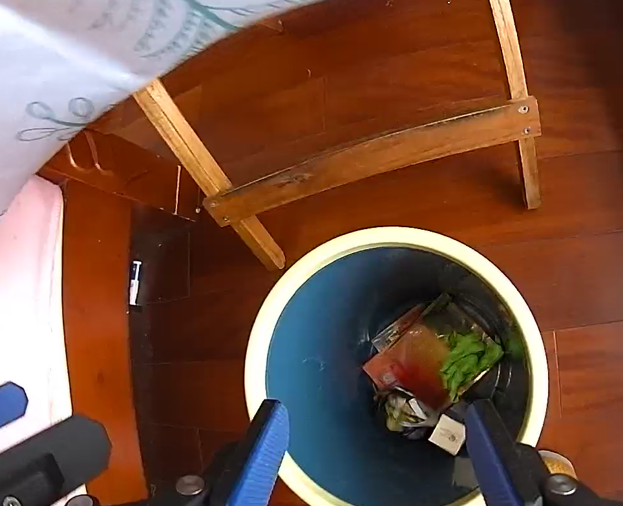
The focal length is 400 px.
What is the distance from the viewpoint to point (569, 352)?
0.432 m

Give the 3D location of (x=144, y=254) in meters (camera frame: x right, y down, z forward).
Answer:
(-0.350, -0.004, 0.784)

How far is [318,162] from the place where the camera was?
1.486ft

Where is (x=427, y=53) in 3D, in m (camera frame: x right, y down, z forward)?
(0.184, -0.351, 0.609)

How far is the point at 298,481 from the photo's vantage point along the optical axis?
289 mm

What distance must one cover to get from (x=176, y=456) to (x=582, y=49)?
103.5 cm

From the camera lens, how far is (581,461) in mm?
390

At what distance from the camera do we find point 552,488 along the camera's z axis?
0.060 meters

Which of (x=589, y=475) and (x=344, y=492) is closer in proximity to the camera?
(x=344, y=492)

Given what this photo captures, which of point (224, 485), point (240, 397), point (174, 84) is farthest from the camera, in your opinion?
point (174, 84)

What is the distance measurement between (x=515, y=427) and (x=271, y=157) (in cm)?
57.5

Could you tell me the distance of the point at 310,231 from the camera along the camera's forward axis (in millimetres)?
629

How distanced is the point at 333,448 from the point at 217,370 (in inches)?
13.62

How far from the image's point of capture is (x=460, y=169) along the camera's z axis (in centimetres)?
54.5

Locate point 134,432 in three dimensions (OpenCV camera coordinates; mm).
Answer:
(-274, 253, 508)

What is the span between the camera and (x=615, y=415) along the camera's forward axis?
382 millimetres

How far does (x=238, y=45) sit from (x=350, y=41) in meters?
0.282

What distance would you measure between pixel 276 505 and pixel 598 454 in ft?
1.683

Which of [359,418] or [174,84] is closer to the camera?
[359,418]

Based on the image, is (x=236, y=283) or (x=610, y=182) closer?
(x=610, y=182)

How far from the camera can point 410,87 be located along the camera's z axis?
60.7cm

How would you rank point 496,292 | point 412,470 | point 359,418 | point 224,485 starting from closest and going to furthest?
point 224,485, point 496,292, point 412,470, point 359,418

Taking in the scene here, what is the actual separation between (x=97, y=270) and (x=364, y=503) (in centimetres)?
45.9
